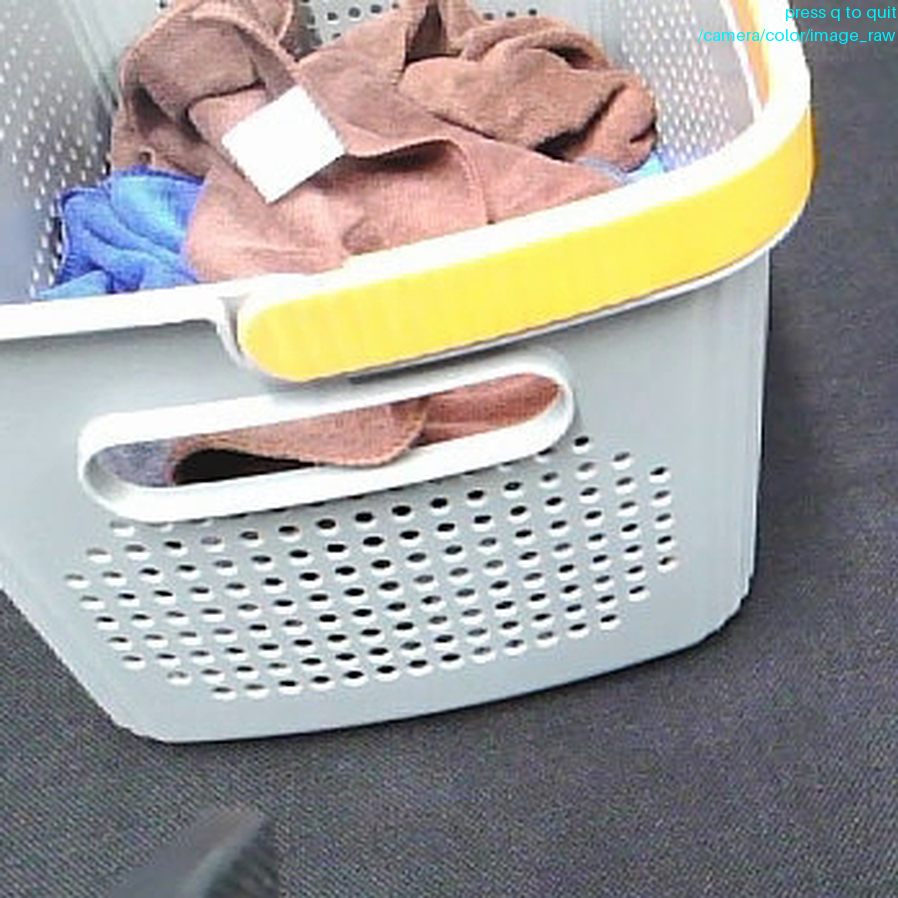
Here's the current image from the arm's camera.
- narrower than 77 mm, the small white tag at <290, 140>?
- Yes
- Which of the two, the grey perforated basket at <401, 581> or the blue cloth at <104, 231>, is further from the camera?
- The blue cloth
